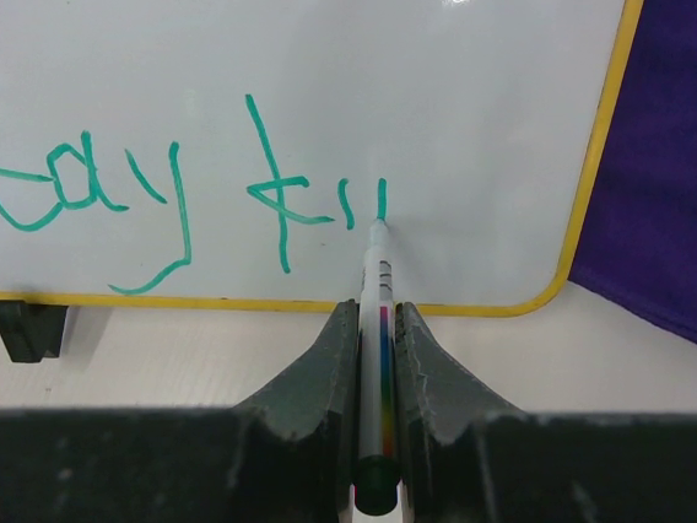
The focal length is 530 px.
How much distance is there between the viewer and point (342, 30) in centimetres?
18.6

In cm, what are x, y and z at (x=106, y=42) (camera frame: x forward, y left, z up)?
(19.3, 8.6, 7.8)

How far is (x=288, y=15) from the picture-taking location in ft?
0.604

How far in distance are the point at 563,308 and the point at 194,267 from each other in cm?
17.9

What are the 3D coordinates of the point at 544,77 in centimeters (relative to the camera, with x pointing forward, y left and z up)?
(19.0, -7.3, 6.8)

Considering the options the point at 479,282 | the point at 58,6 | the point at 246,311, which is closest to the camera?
the point at 58,6

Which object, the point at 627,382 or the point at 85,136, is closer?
the point at 85,136

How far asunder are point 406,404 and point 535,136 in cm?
15.1

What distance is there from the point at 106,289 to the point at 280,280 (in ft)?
0.263

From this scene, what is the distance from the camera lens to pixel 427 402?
0.080 meters

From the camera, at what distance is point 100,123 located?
0.209m

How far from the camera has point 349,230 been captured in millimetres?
228

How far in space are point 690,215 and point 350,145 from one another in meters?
0.183

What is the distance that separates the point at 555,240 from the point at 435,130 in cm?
7.4

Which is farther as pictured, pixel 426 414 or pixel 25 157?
pixel 25 157

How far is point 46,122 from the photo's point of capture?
0.210 m

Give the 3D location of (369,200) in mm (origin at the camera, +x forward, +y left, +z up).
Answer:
(220, -9, 25)

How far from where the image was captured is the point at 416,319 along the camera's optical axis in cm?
12.7

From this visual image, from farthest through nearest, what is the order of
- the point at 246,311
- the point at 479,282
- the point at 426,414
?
the point at 246,311, the point at 479,282, the point at 426,414

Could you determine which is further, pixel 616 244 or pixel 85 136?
pixel 616 244

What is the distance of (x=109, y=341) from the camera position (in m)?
0.271

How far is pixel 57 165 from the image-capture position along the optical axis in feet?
0.720

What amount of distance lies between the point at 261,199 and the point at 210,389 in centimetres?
9.8
